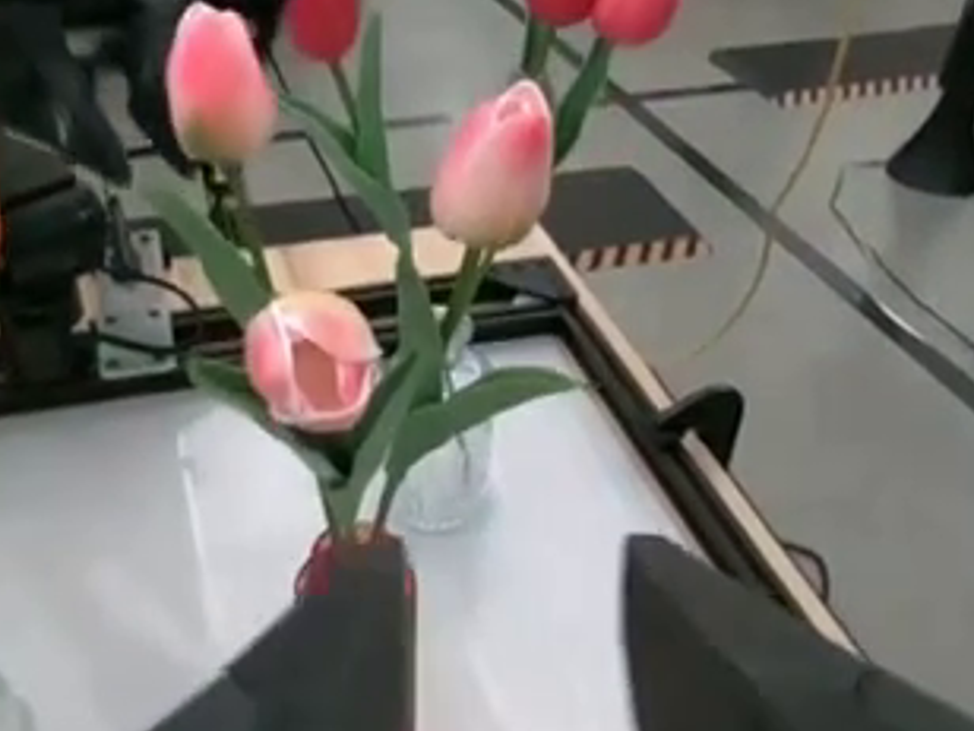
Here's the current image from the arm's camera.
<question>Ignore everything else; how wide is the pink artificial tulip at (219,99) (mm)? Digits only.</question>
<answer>28</answer>
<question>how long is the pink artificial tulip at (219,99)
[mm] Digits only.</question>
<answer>41</answer>
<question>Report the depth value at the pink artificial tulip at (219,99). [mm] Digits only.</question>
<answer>283</answer>
